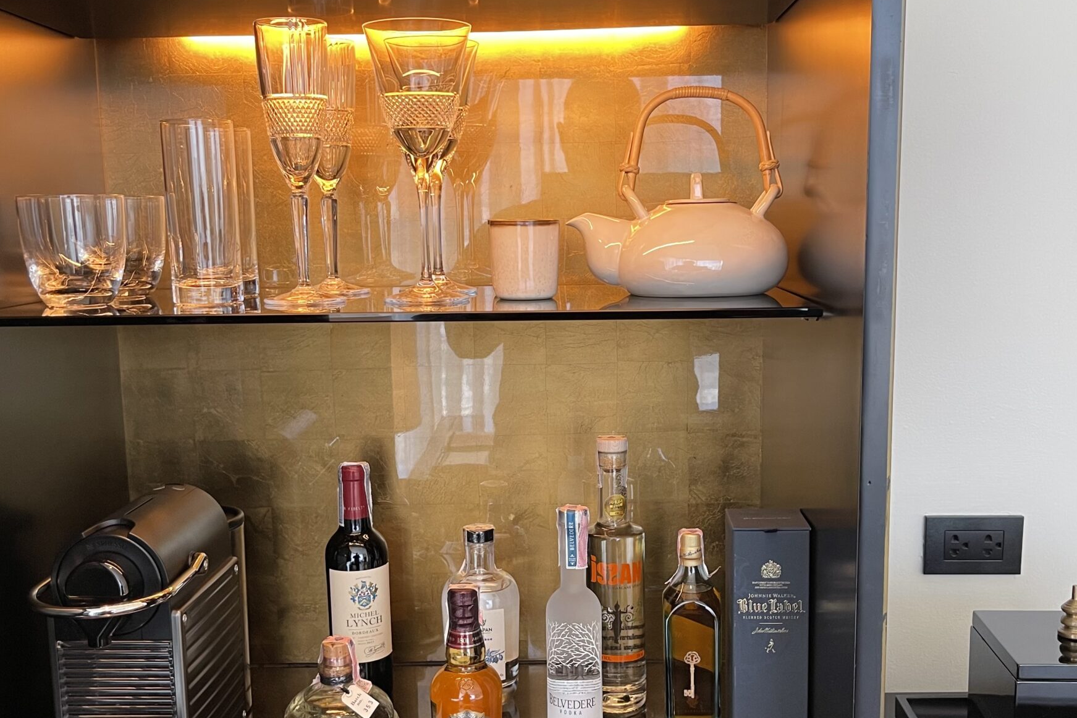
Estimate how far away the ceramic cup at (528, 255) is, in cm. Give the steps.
Edges: (523, 219), (523, 300)
Physical size: about 8.6 cm
Size in pixels = 300 - 219 = 81 px
Focal length: about 1130 px
Depth = focal length * physical size / size in pixels = 1130 * 8.6 / 81 = 120.0 cm
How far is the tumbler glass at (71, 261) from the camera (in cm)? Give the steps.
Edges: (71, 194), (71, 313)
Physical size: about 12.2 cm
Size in pixels = 313 - 194 = 119 px
Depth = focal length * physical size / size in pixels = 1130 * 12.2 / 119 = 115.8 cm
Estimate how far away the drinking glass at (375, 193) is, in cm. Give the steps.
Edges: (368, 78), (381, 287)
Physical size: about 26.9 cm
Size in pixels = sqrt((381 - 368)^2 + (287 - 78)^2) = 209 px
Depth = focal length * physical size / size in pixels = 1130 * 26.9 / 209 = 145.4 cm
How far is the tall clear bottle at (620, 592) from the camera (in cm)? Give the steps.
Edges: (613, 434), (619, 716)
Physical size: about 31.8 cm
Size in pixels = sqrt((619 - 613)^2 + (716 - 434)^2) = 282 px
Depth = focal length * physical size / size in pixels = 1130 * 31.8 / 282 = 127.4 cm
